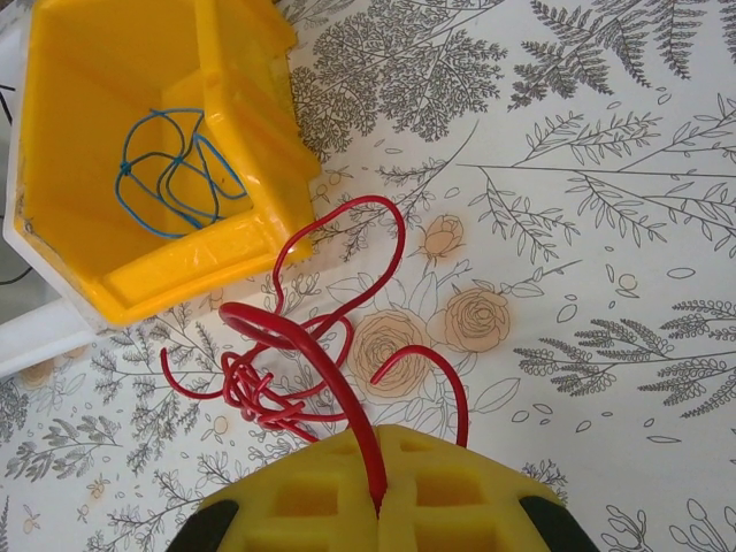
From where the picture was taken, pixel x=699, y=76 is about 16.6 cm away.
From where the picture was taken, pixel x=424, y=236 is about 20.0 cm away.
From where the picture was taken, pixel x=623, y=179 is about 16.9 cm away.
